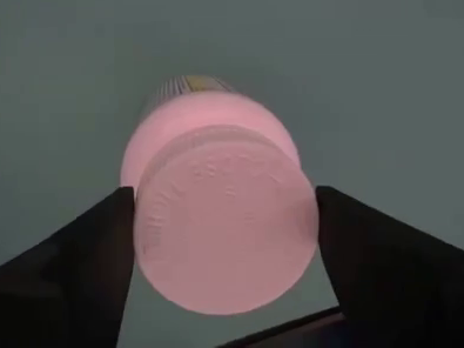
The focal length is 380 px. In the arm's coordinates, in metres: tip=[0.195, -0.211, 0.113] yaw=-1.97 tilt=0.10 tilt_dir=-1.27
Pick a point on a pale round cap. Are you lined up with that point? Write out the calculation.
Pale round cap: pixel (227, 220)
Spot straight below the gripper: (227, 206)
Gap right in the picture ≈ -0.002 m
Gap up in the picture ≈ 0.003 m
Picture right, in the arm's axes = (cos(yaw), sin(yaw)) = (cos(-1.97), sin(-1.97)) = (-0.389, -0.921)
Picture up, in the arm's axes = (-sin(yaw), cos(yaw)) = (0.921, -0.389)
Move = gap right × picture right + gap up × picture up = -0.002 × (-0.389, -0.921) + 0.003 × (0.921, -0.389) = (0.004, 0.001) m
New position = tip + move = (0.195, -0.211) + (0.004, 0.001) = (0.199, -0.210) m
Length of the move = √(0.004² + 0.001²) = 0.004 m
Lined up (within 0.02 m)? 0.004 < 0.02, so yes
